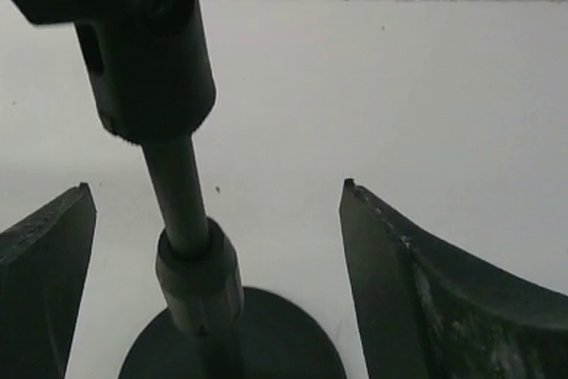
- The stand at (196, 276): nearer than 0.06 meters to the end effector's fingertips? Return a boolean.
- True
